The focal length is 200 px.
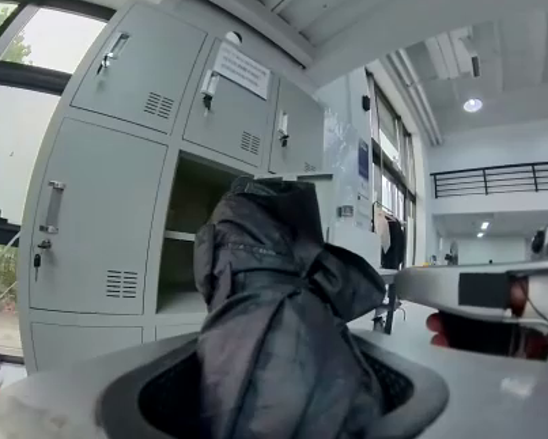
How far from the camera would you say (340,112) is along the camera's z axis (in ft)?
6.064

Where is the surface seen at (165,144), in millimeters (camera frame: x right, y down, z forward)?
(-270, -189, 460)

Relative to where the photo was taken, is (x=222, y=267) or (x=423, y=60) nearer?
(x=222, y=267)

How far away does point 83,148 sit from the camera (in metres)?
0.336

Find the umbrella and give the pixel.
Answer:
(265, 269)

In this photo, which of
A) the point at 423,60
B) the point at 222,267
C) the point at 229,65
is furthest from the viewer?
the point at 423,60

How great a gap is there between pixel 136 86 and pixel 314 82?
5.391ft

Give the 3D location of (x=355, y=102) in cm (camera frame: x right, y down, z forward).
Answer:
(94.2, -134.9, 210.3)

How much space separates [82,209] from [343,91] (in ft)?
7.842

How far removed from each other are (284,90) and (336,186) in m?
0.495

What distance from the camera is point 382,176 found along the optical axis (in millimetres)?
3150

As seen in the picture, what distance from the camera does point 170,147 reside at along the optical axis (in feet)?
1.538

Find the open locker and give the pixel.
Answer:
[186, 242]

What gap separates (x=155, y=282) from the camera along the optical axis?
430 mm

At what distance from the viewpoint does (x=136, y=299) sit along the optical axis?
0.397 m

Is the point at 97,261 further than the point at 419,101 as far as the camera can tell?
No

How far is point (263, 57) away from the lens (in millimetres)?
1266

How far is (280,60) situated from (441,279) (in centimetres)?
180.9

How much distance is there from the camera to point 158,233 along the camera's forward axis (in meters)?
0.443
